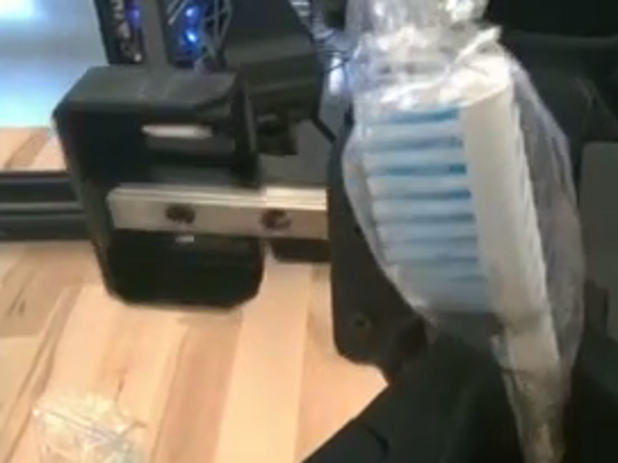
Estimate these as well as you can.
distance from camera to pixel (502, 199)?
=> 7.8 centimetres
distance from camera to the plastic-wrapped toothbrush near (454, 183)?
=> 7.9 centimetres
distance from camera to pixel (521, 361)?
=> 8.5 centimetres
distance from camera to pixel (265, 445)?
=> 43.4 centimetres
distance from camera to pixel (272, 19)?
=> 51.9 centimetres
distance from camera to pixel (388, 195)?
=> 8.4 centimetres
